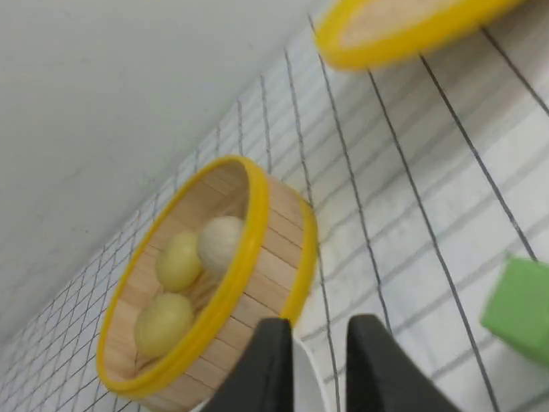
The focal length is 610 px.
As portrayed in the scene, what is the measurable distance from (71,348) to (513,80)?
2.230ft

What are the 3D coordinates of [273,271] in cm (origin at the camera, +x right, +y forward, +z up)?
(-0.1, 44.9, -4.8)

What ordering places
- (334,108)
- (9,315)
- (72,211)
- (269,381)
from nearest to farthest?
1. (269,381)
2. (334,108)
3. (72,211)
4. (9,315)

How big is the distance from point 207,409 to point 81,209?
91.8 cm

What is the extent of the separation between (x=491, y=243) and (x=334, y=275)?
13.5cm

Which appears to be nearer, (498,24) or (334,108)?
(498,24)

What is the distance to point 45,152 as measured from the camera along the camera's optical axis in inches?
34.81

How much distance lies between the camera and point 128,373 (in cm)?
51.9

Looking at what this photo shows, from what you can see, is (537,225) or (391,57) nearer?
(537,225)

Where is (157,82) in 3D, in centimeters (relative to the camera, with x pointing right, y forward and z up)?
(-15.7, 81.9, 16.6)

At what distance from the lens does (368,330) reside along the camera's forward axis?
106 mm

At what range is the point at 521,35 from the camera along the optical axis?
1.356ft

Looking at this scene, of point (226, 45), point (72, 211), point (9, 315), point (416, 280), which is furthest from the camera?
point (9, 315)

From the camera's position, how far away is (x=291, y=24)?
0.772 m

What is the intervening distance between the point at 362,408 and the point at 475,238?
281mm

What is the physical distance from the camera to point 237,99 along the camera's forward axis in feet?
2.746

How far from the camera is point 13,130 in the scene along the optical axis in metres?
0.858

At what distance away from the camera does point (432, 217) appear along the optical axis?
394 millimetres

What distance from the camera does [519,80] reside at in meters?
0.392

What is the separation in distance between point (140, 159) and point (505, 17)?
590 mm

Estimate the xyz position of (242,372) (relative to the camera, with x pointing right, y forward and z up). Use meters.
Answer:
(-0.005, 0.093, -0.025)

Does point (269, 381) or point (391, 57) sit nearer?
point (269, 381)

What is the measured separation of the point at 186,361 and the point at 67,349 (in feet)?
1.583
